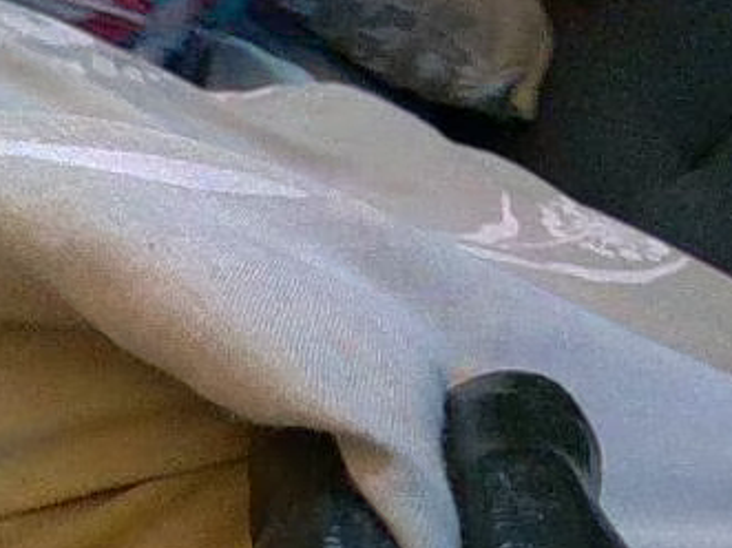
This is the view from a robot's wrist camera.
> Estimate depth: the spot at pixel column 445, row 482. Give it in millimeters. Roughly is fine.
~69 mm
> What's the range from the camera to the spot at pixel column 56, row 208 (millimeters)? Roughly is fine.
~89 mm
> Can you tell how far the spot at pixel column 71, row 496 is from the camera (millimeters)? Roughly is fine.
~108 mm
